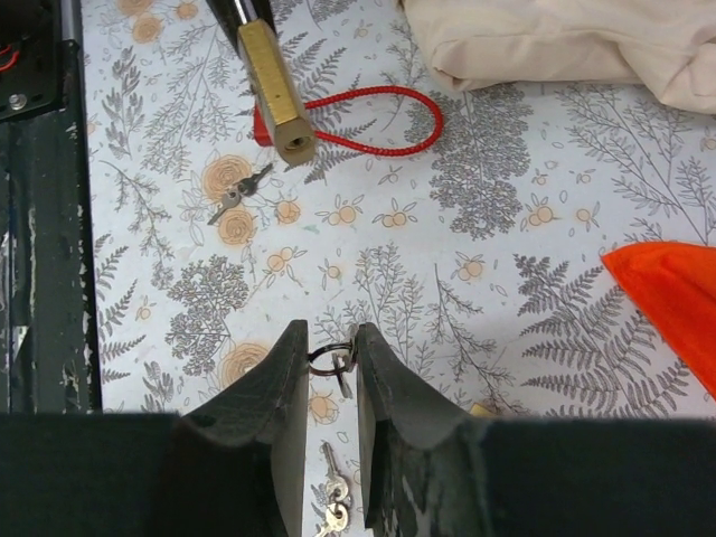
[INFO] the point at x=445, y=384 depth from viewpoint: 30.3 cm
[INFO] the point at x=445, y=54 camera range: 30.9 cm
[INFO] which farther the point at x=77, y=44 vs the point at x=227, y=323: the point at x=77, y=44
